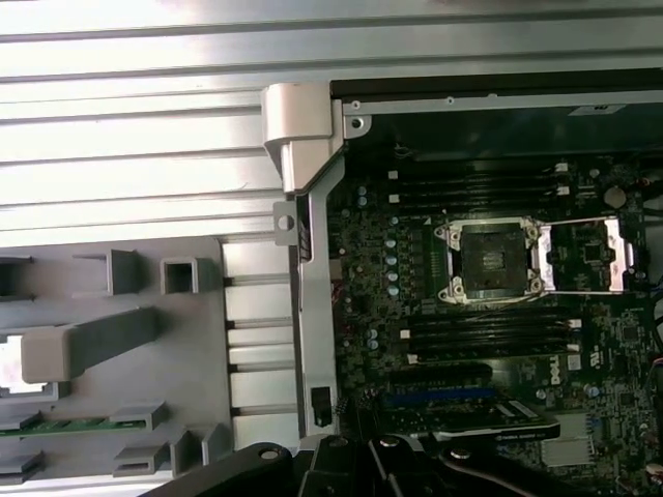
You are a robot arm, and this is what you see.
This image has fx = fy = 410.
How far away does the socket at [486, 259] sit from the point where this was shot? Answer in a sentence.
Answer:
The socket at [486, 259] appears at a camera distance of 36.2 centimeters.
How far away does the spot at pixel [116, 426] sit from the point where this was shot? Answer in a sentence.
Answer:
From the viewpoint of this photo, the spot at pixel [116, 426] is 34.6 centimeters away.
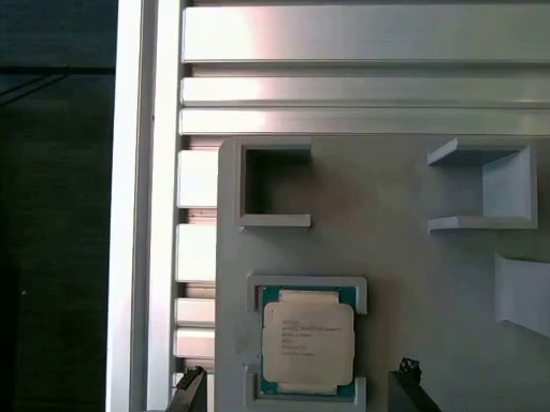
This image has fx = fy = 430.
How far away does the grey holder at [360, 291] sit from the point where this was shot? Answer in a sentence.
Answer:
The grey holder at [360, 291] appears at a camera distance of 20.3 centimeters.
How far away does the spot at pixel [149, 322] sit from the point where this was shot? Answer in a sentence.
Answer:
From the viewpoint of this photo, the spot at pixel [149, 322] is 22.8 centimeters away.
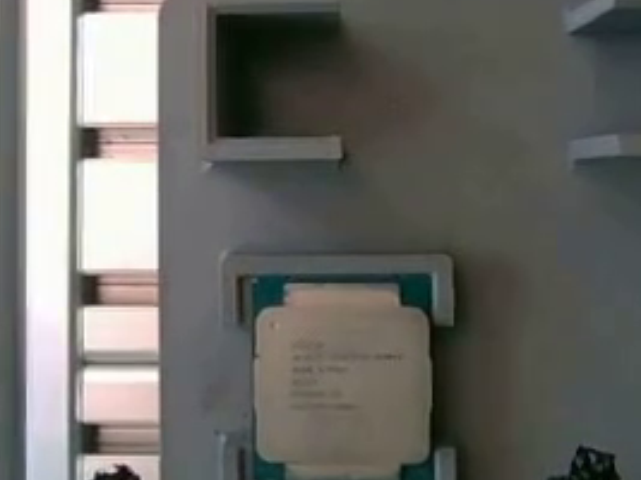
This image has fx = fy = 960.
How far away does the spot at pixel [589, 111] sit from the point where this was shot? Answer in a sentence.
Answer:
The spot at pixel [589, 111] appears at a camera distance of 24.9 centimeters.
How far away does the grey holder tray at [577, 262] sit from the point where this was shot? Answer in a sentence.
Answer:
From the viewpoint of this photo, the grey holder tray at [577, 262] is 25.2 centimeters away.
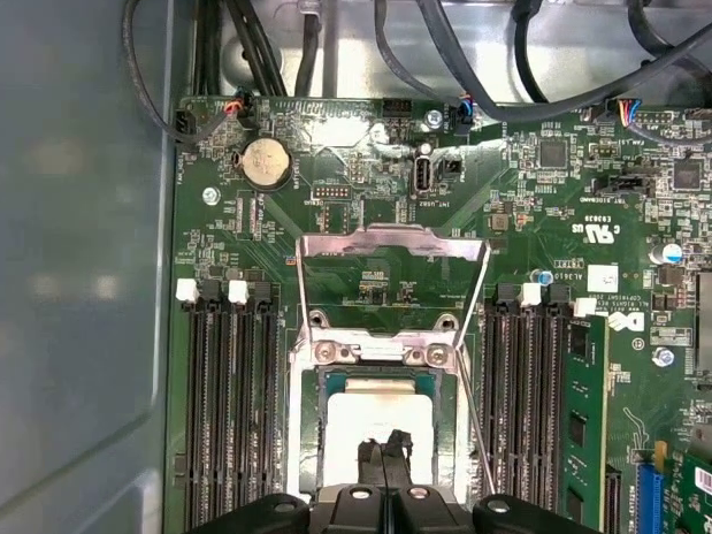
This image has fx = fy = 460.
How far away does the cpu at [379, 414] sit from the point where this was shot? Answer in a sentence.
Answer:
The cpu at [379, 414] appears at a camera distance of 18.5 centimeters.
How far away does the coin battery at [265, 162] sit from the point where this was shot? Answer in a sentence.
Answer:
From the viewpoint of this photo, the coin battery at [265, 162] is 19.2 centimeters away.
